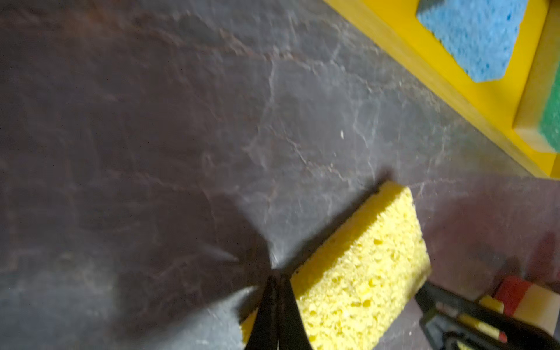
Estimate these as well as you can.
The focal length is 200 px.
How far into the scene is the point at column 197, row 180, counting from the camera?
8.2 centimetres
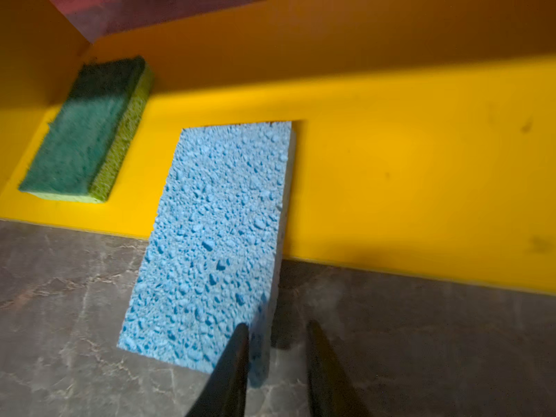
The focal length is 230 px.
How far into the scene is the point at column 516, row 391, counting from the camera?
9.4 centimetres
